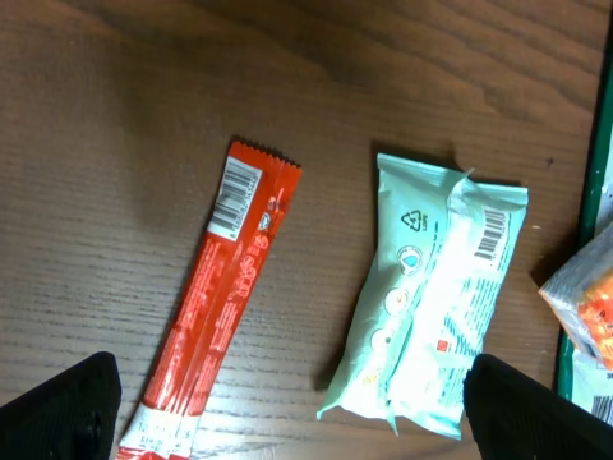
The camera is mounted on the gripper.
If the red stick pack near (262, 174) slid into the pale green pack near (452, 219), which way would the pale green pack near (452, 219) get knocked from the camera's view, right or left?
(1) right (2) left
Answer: (1)
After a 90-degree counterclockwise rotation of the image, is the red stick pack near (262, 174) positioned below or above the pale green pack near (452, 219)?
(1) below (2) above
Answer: (1)
